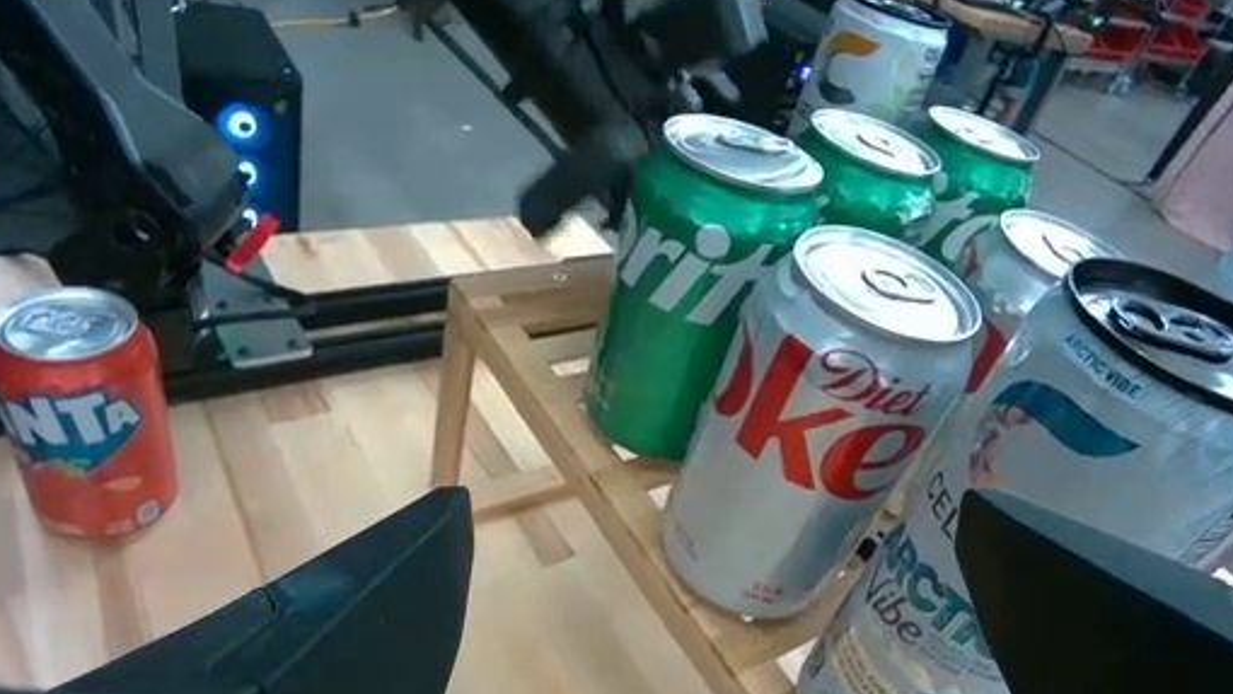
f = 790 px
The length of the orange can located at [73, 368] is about twelve centimetres.
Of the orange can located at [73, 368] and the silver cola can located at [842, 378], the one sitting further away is the orange can.
